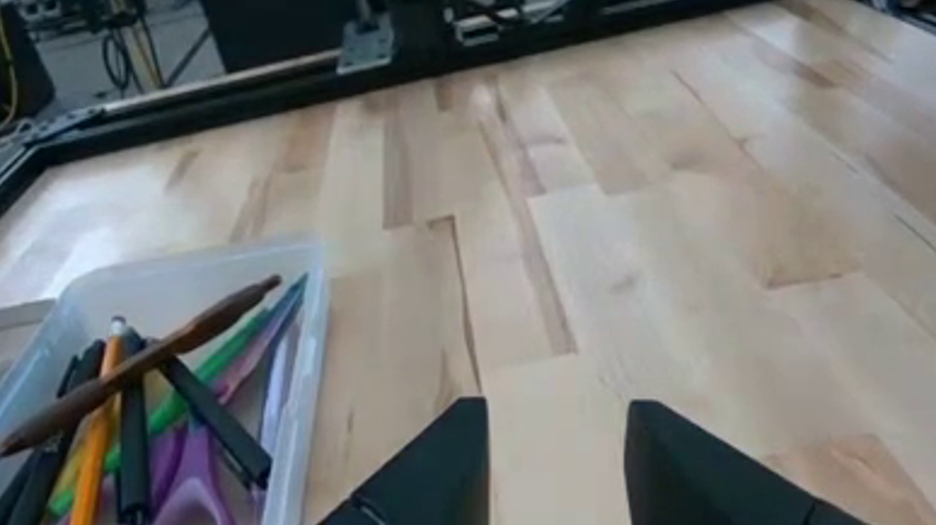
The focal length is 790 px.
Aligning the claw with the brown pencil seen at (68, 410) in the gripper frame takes 7.3 in left and 4.0 in down.
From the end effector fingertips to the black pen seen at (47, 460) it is 11.1 in.
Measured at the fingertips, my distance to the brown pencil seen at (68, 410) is 11.3 in.
